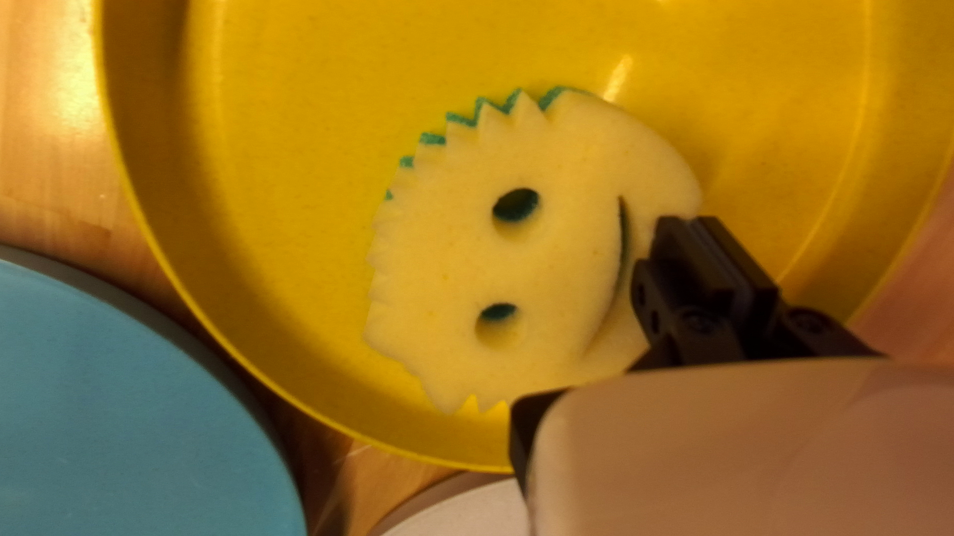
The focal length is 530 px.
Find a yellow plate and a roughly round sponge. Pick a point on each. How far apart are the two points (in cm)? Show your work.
Yellow plate: at (273, 99), depth ≈ 16.4 cm
Roughly round sponge: at (528, 198), depth ≈ 16.8 cm
Difference across the image ≈ 8.5 cm
Depth difference = 16.8 − 16.4 = 0.4 cm
Straight-line distance = √(difference across the image² + depth difference²) = √(8.5² + 0.4²) = 8.5 cm
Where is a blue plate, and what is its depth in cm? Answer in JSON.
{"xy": [140, 454], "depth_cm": 21.7}
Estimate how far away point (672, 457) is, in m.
0.07
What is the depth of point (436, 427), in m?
0.21
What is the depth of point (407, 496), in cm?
24.0
